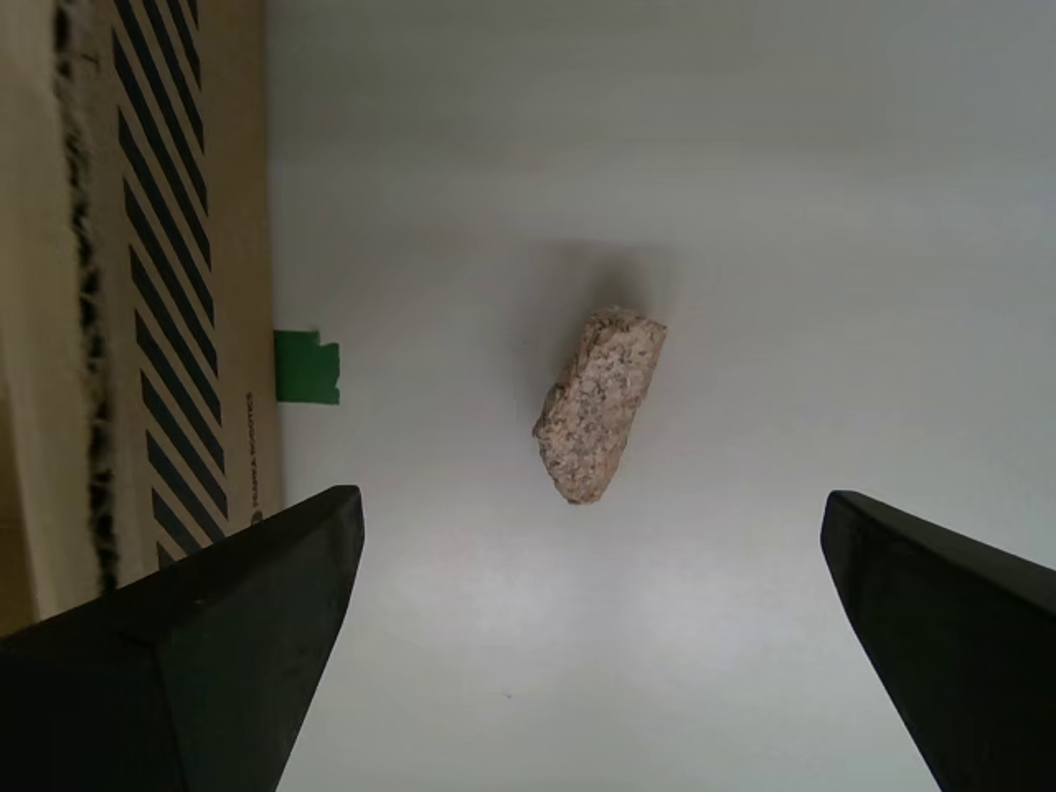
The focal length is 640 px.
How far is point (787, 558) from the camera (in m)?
0.23
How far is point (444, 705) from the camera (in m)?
0.25
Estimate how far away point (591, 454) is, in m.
0.20
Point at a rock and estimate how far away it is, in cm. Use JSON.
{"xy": [581, 429], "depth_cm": 19.5}
